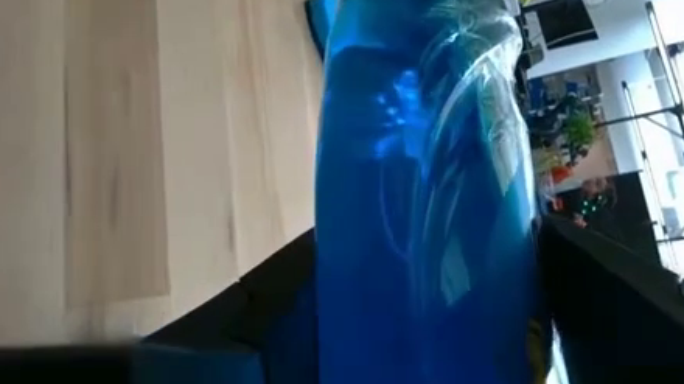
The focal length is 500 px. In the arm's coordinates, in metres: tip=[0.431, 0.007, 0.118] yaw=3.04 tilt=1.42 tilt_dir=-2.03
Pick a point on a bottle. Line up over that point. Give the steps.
Bottle: pixel (429, 308)
Spot straight below the gripper: (24, 340)
Gap right in the picture ≈ -0.016 m, after correcting for the viewing angle (in raw pixels, the point is right of the landing spot)
Gap up in the picture ≈ -0.027 m, after correcting for the viewing angle (in raw pixels, the point is above the landing spot)
Picture right, in the arm's axes = (cos(yaw), sin(yaw)) = (cos(3.04), sin(3.04)) = (-0.995, 0.101)
Picture up, in the arm's axes = (-sin(yaw), cos(yaw)) = (-0.101, -0.995)
Move = gap right × picture right + gap up × picture up = -0.016 × (-0.995, 0.101) + (-0.027) × (-0.101, -0.995) = (0.019, 0.025) m
New position = tip + move = (0.431, 0.007) + (0.019, 0.025) = (0.450, 0.032) m
Length of the move = √(0.019² + 0.025²) = 0.031 m
Lined up before the move (within 0.02 m)? 0.031 ≥ 0.02, so no
